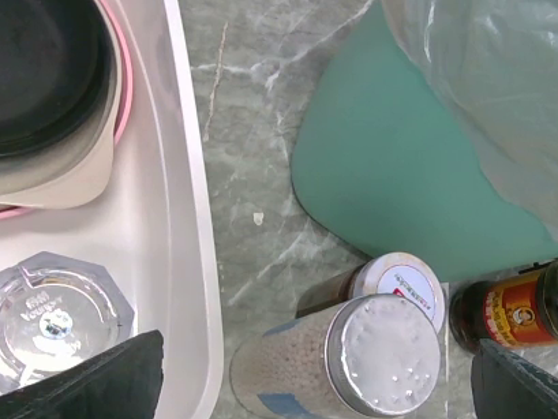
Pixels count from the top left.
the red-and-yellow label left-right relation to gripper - right
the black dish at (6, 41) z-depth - 30.1 cm
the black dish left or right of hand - left
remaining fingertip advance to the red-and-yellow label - 15.8 cm
